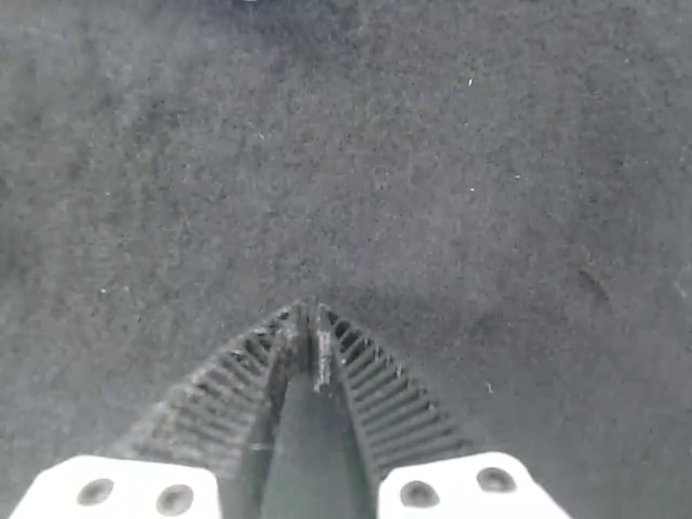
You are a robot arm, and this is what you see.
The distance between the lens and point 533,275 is 15.5 cm.
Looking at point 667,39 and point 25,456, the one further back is point 667,39.
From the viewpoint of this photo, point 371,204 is 15.3 cm away.
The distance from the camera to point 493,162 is 15.7 cm.
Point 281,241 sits 14.9 cm from the camera.
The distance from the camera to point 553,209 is 15.8 cm.
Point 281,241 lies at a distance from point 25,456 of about 9.6 cm.
